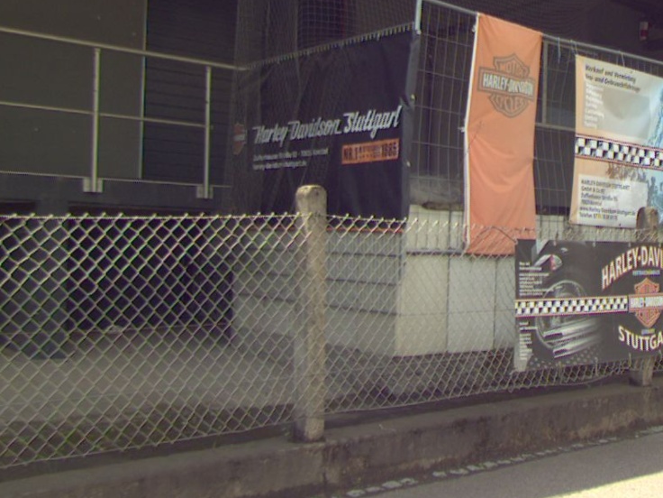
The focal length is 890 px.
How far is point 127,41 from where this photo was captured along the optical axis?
9531mm

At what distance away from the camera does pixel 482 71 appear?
6.74 metres

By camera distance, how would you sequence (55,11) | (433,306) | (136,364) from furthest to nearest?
(55,11)
(136,364)
(433,306)

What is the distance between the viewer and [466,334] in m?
6.71

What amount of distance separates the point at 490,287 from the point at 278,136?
2248 millimetres

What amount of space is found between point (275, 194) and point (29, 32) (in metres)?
3.21

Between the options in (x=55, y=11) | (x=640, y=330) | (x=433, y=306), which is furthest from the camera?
(x=55, y=11)

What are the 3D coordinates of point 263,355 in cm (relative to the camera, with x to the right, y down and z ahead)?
(-57, 89, 793)

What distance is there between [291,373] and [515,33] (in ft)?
10.2

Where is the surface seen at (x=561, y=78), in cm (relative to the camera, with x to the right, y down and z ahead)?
(200, -141, 754)

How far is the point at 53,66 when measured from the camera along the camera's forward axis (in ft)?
30.0

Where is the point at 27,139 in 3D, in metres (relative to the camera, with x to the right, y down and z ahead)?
(-2.86, -1.02, 9.01)

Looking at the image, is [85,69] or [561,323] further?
[85,69]

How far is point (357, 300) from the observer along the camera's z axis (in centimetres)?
683

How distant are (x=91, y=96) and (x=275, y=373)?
3.80 meters

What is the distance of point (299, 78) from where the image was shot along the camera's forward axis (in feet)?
24.3

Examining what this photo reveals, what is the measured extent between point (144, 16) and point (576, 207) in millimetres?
5030

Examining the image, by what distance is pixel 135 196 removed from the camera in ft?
25.9

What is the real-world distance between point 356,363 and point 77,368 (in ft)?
7.00

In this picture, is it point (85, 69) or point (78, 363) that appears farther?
point (85, 69)

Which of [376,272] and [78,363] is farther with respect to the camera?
[78,363]

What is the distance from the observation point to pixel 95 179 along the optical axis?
7.63 meters

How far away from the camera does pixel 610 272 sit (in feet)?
19.4
